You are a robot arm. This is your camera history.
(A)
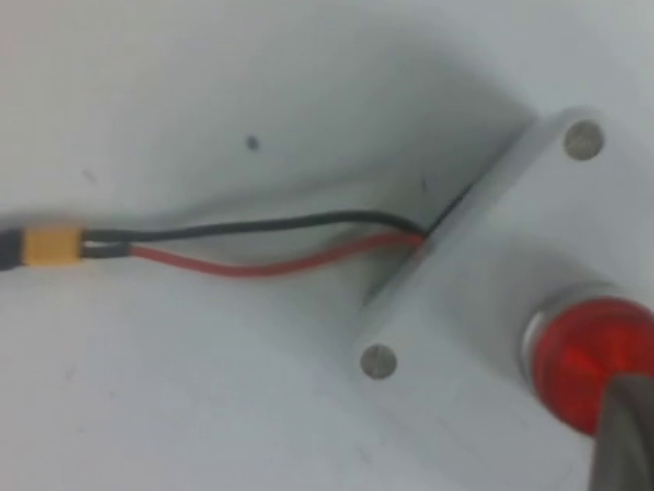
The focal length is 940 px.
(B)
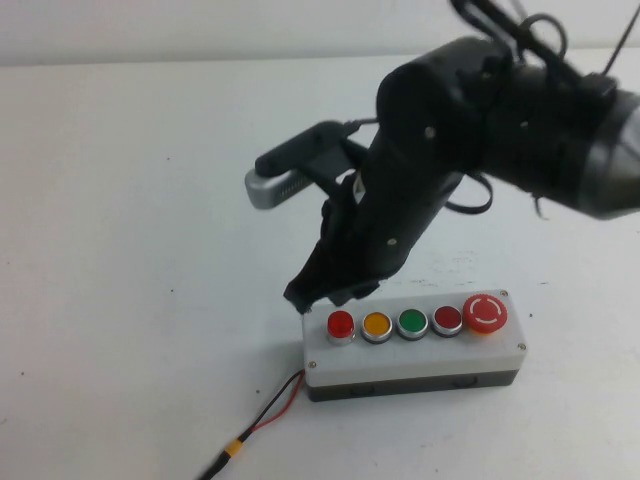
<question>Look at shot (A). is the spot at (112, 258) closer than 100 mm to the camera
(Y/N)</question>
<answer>N.</answer>
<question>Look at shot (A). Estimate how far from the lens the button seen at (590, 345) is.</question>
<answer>Roughly 175 mm.</answer>
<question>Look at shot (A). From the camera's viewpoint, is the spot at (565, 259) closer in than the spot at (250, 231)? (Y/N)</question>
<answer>Y.</answer>
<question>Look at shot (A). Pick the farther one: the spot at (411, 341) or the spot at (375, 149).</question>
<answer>The spot at (375, 149).</answer>
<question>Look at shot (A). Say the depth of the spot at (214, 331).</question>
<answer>Roughly 271 mm.</answer>
